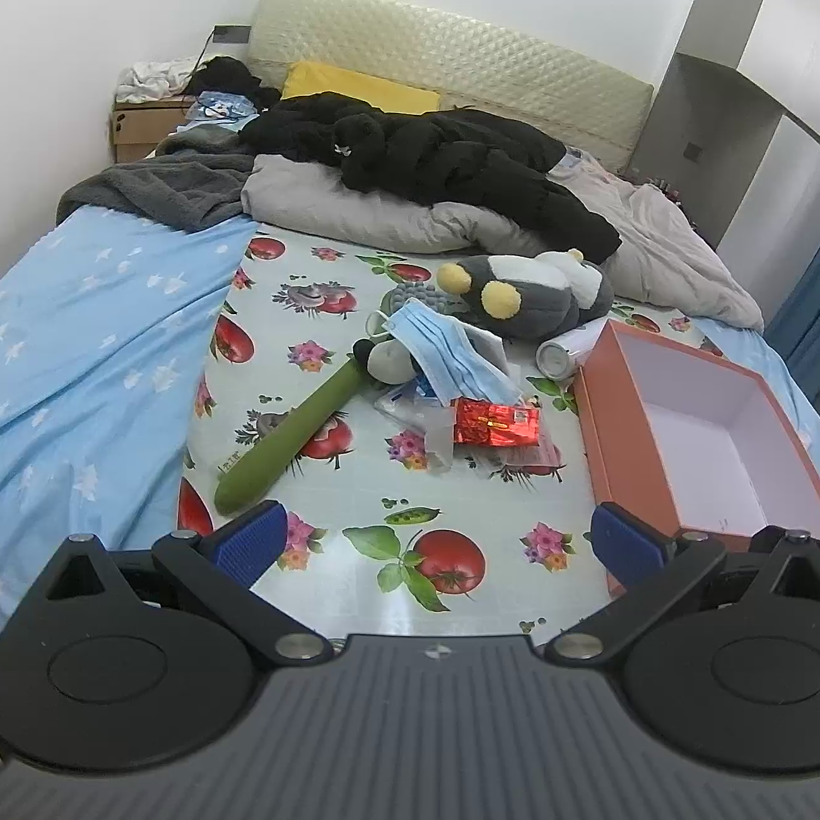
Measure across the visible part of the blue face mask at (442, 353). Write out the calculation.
True size: about 14.5 cm
Edge pixels: (401, 308), (484, 399)
Apparent size = sqrt((484 - 401)^2 + (399 - 308)^2) = 123 px
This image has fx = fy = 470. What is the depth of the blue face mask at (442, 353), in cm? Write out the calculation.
Distance = focal length * true size / apparent size = 470 * 14.5 / 123 = 55.4 cm
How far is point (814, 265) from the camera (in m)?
1.967
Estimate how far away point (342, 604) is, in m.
0.364
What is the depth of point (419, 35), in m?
1.571
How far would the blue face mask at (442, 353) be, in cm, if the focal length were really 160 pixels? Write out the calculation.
Distance = focal length * true size / apparent size = 160 * 14.5 / 123 = 18.9 cm
